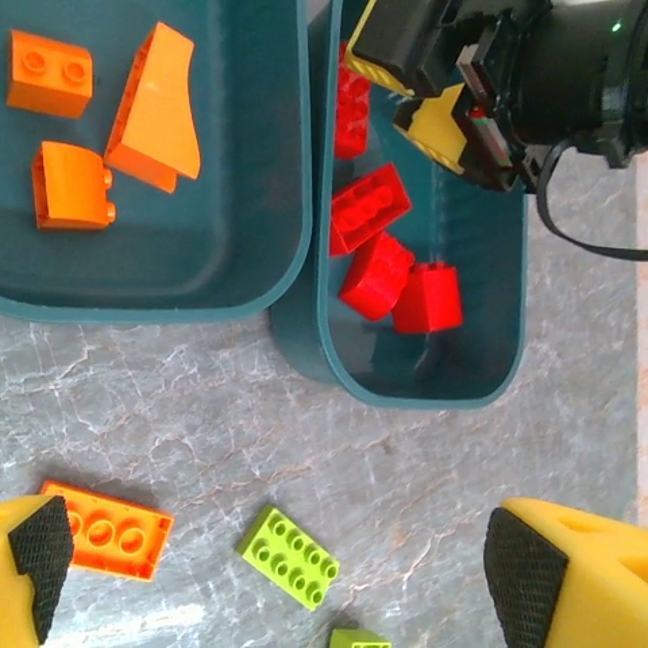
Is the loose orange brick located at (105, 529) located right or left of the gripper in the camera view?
left

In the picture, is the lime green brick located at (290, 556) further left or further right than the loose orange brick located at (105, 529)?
right

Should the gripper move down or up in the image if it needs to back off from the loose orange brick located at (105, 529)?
up

